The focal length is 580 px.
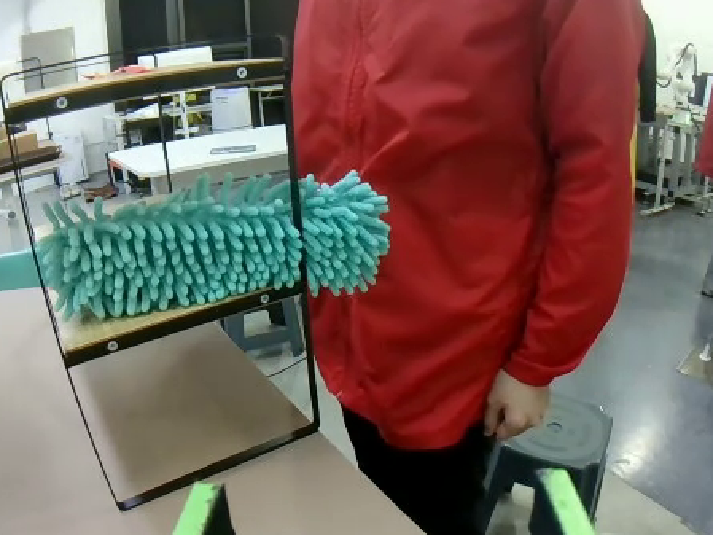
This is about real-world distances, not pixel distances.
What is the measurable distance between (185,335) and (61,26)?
611.3cm

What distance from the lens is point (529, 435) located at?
1189mm

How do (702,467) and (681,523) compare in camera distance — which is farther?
(702,467)

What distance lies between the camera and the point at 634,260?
127.11 inches

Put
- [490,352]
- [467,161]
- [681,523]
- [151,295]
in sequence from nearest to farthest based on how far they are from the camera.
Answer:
[151,295], [467,161], [490,352], [681,523]

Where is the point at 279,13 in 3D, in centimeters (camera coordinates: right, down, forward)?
(-94.0, -314.6, 657.7)

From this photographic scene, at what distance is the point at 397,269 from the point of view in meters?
0.564

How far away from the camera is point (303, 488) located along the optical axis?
474 millimetres

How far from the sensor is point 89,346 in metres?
0.395

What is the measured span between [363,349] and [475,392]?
0.131m

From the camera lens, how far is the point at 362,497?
0.461 metres

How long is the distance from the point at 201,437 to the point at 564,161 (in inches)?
17.15

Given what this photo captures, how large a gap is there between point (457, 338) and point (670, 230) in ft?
12.811

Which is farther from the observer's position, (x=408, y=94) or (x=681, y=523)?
(x=681, y=523)

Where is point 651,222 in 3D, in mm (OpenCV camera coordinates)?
(2219, -386, 3936)

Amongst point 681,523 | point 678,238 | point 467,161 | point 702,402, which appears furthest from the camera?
point 678,238

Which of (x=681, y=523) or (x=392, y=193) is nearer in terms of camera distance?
(x=392, y=193)

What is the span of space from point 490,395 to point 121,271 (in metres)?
0.392

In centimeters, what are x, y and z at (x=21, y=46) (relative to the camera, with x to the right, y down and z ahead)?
(-353.8, -244.4, 509.2)

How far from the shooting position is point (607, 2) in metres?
0.425

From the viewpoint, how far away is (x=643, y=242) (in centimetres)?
350.8

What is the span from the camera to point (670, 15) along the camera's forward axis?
500.9 centimetres

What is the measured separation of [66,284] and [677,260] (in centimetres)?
359.5
